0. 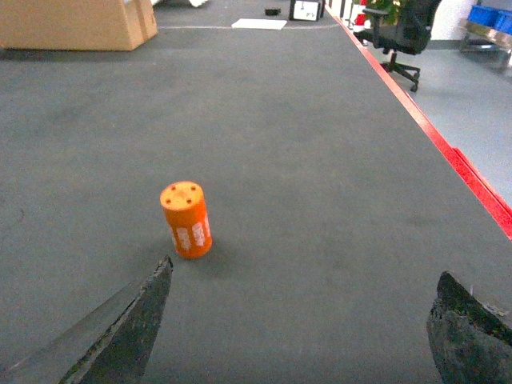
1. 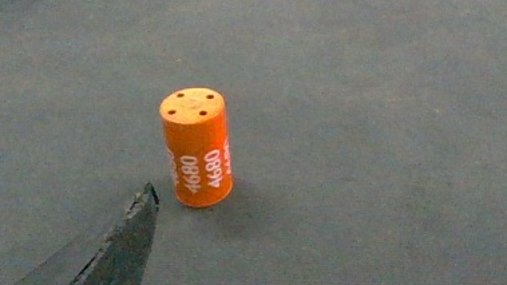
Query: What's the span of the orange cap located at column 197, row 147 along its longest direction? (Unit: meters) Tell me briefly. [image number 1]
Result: At full length, the orange cap located at column 197, row 147 measures close to 0.089 m.
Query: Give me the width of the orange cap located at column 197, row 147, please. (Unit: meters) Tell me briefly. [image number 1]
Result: The width across the orange cap located at column 197, row 147 works out to 0.043 m.
